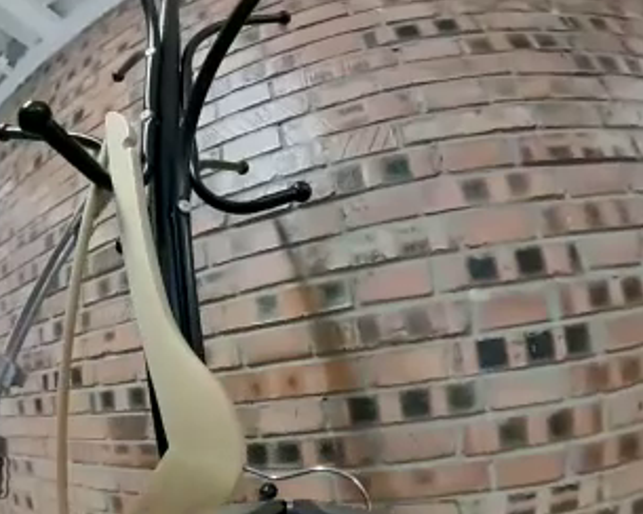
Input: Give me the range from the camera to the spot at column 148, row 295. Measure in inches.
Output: 6.7 inches
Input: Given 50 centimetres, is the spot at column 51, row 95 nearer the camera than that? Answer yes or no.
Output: no
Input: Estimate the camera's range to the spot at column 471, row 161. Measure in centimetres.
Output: 49.7 centimetres
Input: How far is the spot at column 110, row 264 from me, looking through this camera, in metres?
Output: 0.606 metres
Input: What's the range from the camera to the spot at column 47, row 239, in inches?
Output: 27.0 inches
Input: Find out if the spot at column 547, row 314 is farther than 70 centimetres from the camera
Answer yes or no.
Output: no
